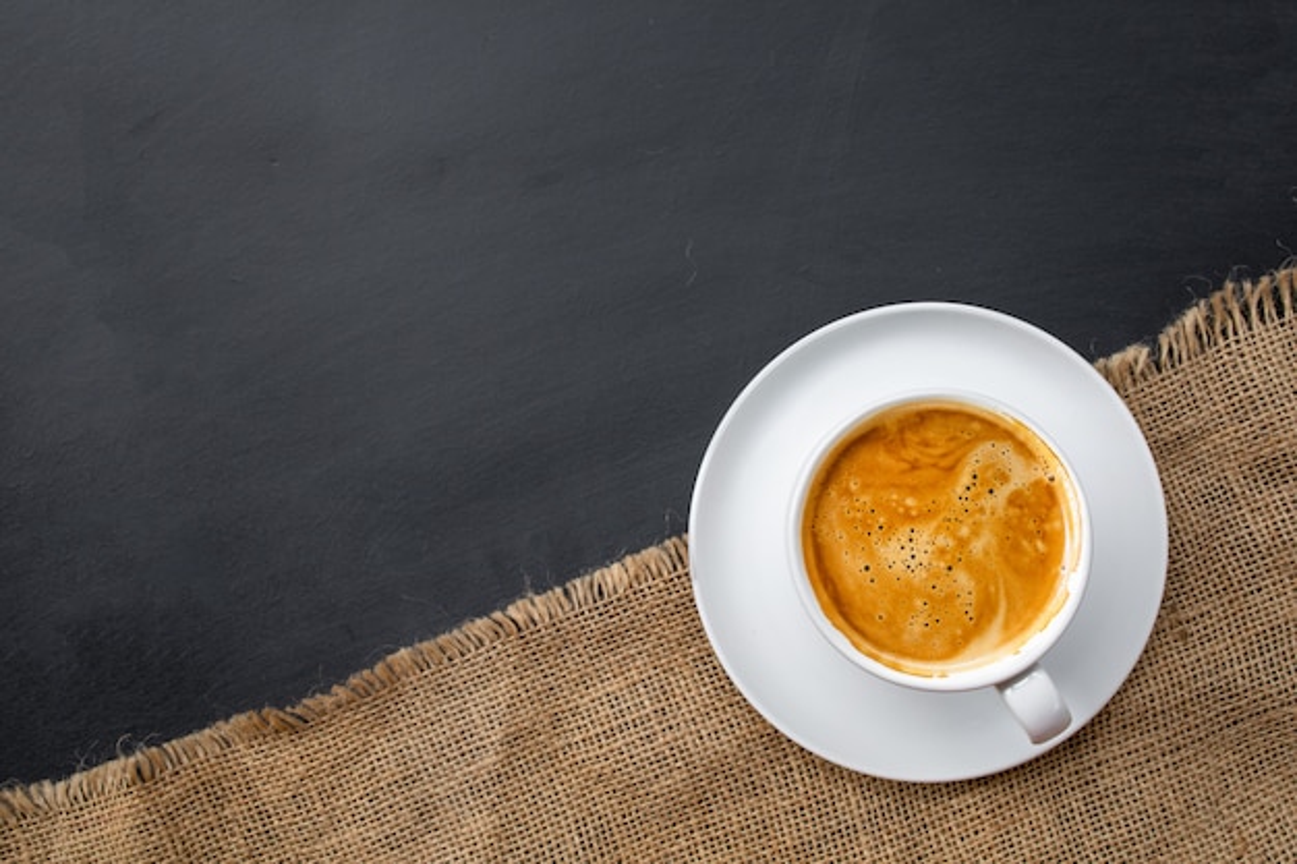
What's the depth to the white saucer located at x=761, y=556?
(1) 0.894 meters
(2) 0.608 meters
(2) 0.608 meters
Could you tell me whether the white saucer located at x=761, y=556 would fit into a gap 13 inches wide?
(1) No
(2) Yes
(2) Yes
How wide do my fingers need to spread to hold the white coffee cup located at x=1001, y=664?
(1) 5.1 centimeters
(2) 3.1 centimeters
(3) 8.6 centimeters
(3) 8.6 centimeters
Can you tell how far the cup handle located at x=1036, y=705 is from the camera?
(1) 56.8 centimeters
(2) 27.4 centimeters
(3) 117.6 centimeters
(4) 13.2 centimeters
(1) 56.8 centimeters
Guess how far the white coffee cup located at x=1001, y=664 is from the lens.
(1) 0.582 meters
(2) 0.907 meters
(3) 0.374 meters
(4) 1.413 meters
(1) 0.582 meters
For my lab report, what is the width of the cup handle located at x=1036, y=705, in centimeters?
1.5 centimeters
